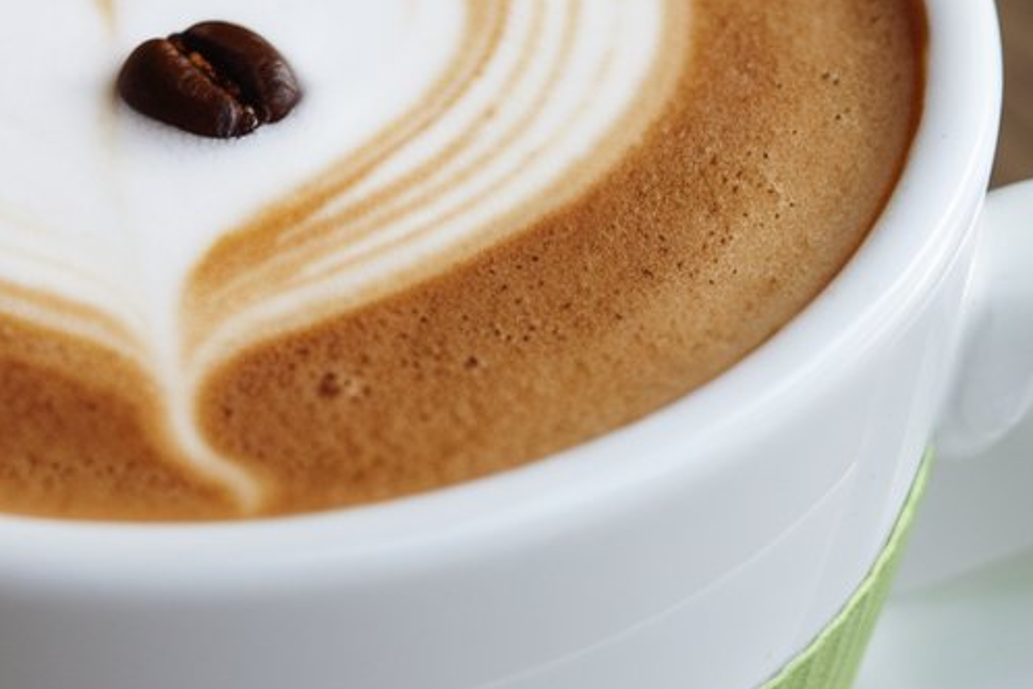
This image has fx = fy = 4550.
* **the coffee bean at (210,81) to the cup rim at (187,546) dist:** 0.035 m
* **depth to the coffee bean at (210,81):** 0.259 m
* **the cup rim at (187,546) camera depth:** 0.234 m
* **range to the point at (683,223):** 0.257 m
